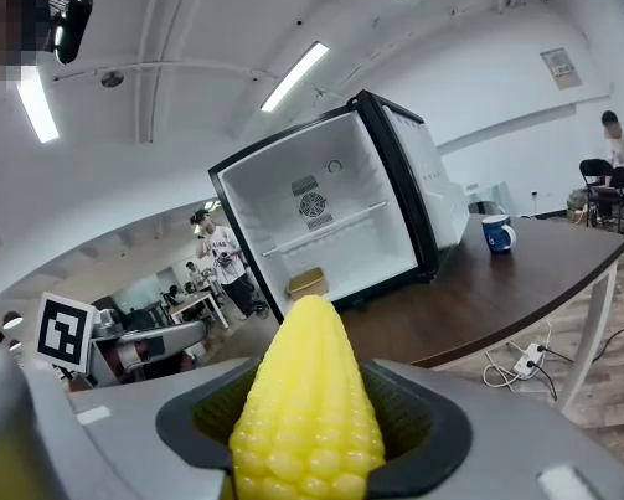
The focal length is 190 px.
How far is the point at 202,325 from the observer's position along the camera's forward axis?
200 millimetres

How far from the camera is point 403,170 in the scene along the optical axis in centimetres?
39.2

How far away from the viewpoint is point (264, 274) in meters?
0.475

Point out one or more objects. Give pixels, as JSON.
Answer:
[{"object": "cob", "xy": [305, 426]}]

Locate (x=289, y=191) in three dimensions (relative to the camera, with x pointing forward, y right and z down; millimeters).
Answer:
(653, -79, -209)

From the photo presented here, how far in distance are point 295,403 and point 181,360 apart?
0.205m

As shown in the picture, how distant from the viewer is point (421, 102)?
227.4 cm

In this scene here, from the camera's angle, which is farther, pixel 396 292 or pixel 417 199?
pixel 396 292

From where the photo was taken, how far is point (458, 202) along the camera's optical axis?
56.7cm

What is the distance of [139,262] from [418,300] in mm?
5286

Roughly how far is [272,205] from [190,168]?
2.823m

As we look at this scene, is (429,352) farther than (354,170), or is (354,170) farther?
(354,170)

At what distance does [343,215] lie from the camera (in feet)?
2.149

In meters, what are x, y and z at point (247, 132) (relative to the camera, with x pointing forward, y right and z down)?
(3.185, -1.224, -2.269)

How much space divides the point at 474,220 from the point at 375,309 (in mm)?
720

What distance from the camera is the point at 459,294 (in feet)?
1.076

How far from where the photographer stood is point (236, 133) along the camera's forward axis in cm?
312.9

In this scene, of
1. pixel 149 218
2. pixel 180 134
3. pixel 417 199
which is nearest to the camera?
pixel 417 199
